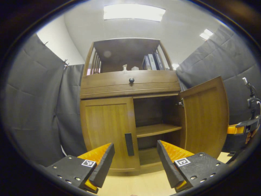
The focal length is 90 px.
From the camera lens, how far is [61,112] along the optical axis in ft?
1.237

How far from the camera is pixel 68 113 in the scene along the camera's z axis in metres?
0.393

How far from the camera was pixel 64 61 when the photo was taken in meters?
0.487

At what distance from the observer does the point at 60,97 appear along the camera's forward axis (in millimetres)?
400

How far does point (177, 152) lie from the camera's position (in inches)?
3.09

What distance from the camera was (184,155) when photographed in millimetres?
66

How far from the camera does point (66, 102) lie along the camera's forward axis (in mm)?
410

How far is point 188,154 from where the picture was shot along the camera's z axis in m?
0.066
